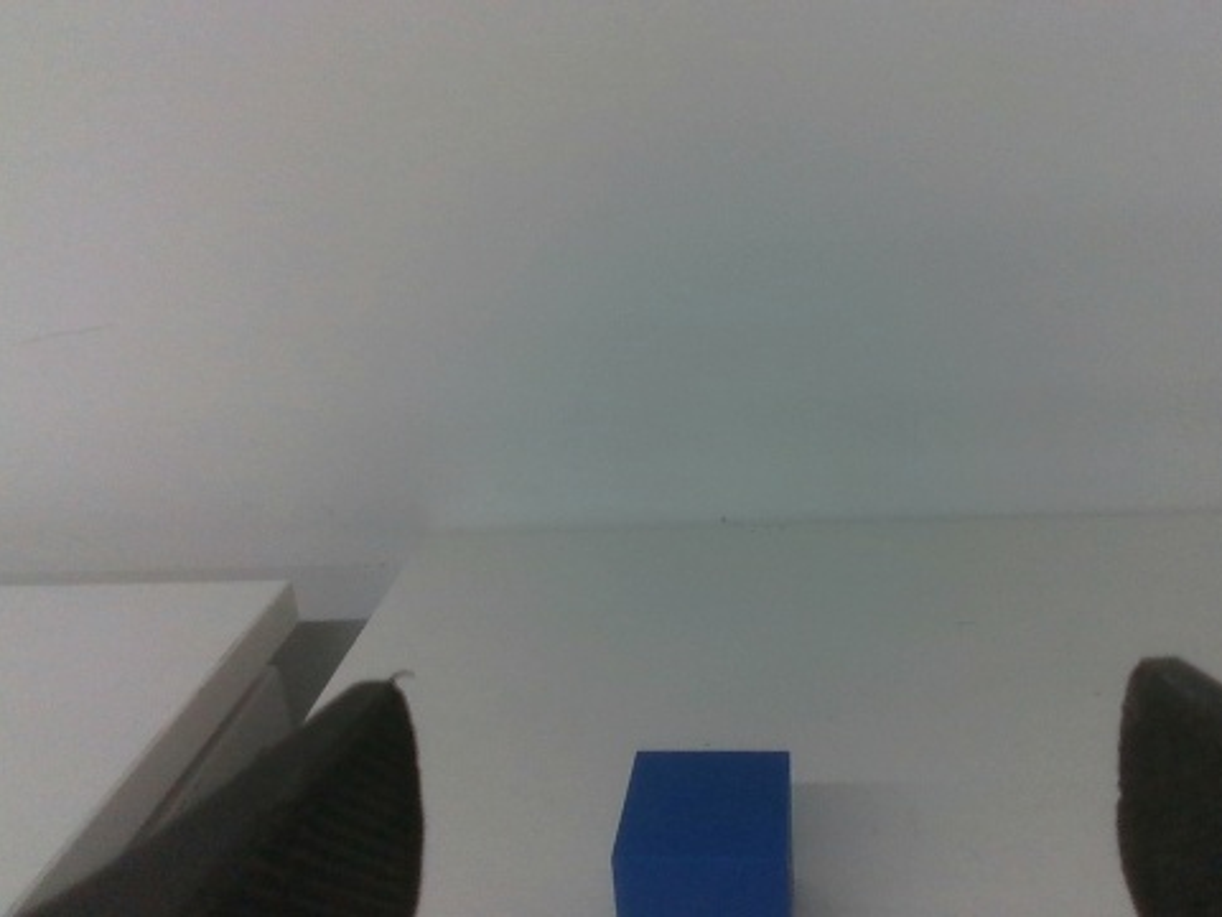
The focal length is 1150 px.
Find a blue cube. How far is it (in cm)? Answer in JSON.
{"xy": [703, 829], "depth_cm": 34.7}
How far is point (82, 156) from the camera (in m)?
0.595
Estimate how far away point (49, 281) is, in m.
0.622
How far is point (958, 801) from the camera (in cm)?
42.9
